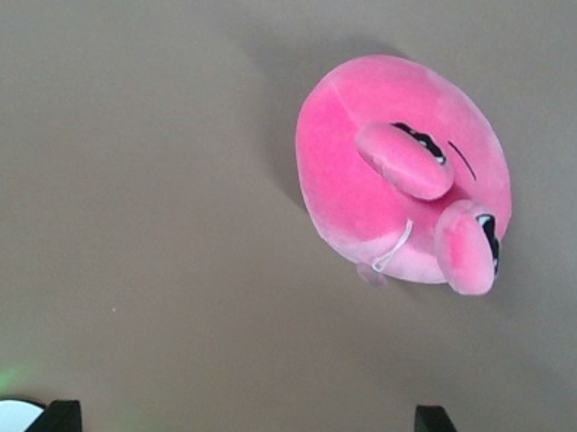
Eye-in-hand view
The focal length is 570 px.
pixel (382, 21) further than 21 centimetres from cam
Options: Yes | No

Yes

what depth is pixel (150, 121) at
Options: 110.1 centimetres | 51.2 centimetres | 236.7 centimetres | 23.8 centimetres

51.2 centimetres

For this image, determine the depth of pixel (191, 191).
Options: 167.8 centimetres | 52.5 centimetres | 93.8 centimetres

52.5 centimetres

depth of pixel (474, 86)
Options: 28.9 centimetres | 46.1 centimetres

46.1 centimetres

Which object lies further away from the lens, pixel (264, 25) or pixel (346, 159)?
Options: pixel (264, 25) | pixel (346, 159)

pixel (264, 25)

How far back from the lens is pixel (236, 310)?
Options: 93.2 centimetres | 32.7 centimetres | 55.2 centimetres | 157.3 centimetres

55.2 centimetres

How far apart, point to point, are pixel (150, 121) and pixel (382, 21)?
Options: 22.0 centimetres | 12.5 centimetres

22.0 centimetres

